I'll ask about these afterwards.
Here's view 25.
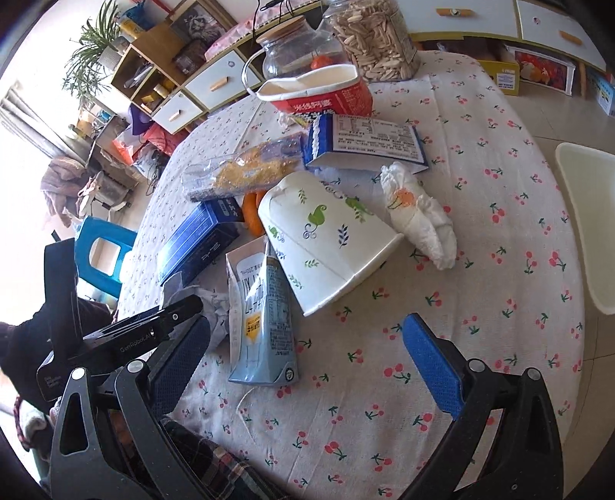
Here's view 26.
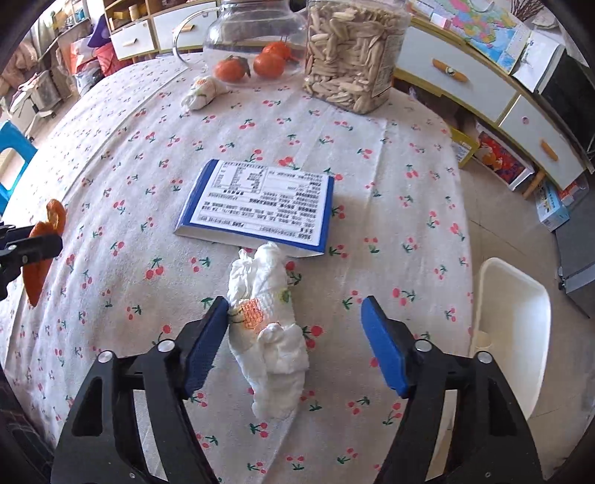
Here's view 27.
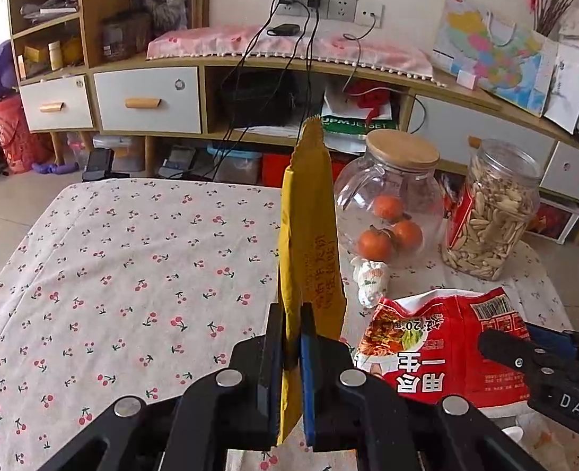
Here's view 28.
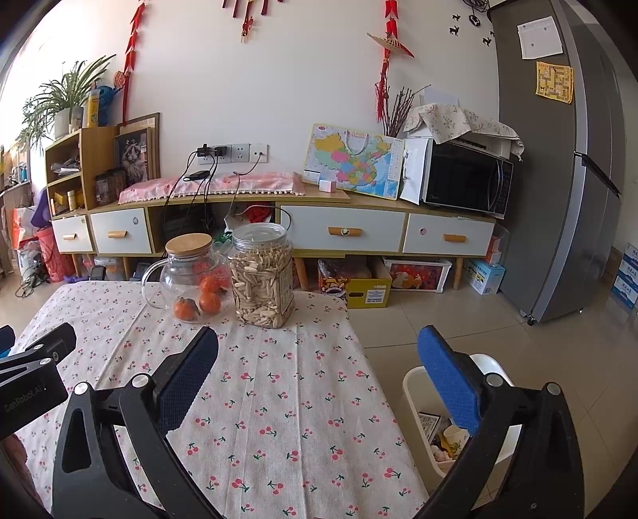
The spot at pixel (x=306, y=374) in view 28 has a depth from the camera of 31 cm.
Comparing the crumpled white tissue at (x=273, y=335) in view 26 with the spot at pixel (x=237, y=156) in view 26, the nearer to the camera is the crumpled white tissue at (x=273, y=335) in view 26.
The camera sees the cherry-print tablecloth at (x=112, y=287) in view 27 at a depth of 31 cm.
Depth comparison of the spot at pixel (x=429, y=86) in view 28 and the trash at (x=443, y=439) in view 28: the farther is the spot at pixel (x=429, y=86) in view 28.
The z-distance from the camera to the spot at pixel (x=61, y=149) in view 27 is 105 cm.
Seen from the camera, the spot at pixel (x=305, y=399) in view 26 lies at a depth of 11 cm.
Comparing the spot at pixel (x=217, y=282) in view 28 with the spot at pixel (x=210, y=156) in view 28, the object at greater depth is the spot at pixel (x=210, y=156) in view 28.
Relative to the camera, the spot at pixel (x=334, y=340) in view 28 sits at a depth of 38 cm.
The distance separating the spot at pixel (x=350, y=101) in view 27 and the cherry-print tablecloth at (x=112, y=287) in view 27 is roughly 76 cm.
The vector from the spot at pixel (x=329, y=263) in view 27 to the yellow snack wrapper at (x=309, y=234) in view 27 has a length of 2 cm.
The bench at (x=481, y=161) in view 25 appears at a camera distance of 16 cm.
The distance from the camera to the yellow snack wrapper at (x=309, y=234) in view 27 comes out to 12 cm.
